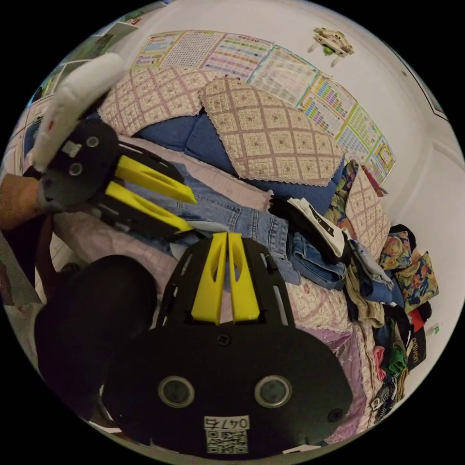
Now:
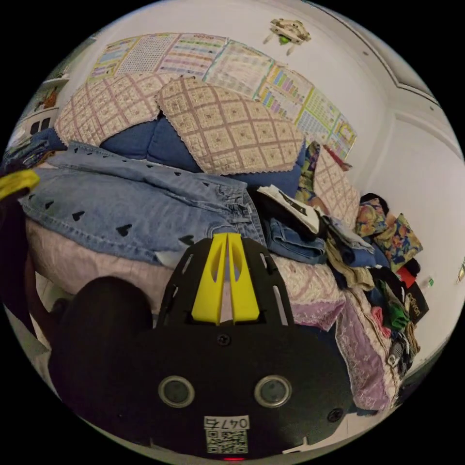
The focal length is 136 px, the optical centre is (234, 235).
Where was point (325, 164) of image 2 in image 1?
[361, 186]
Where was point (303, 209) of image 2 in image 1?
[331, 229]
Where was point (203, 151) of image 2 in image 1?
[240, 153]
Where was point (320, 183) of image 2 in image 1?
[353, 205]
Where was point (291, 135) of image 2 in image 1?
[331, 150]
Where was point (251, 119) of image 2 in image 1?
[292, 128]
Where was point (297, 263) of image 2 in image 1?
[313, 284]
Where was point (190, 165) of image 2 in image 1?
[225, 165]
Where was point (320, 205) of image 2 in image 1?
[349, 228]
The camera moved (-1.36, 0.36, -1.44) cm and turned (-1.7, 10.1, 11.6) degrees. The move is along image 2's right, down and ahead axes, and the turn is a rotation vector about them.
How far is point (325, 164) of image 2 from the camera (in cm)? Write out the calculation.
In image 1: (361, 186)
Lens distortion: too large to triangulate
Depth by eye: about 119.4 cm
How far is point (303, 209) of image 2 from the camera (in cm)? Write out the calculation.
In image 1: (331, 229)
Lens distortion: too large to triangulate
Depth by eye: about 70.9 cm
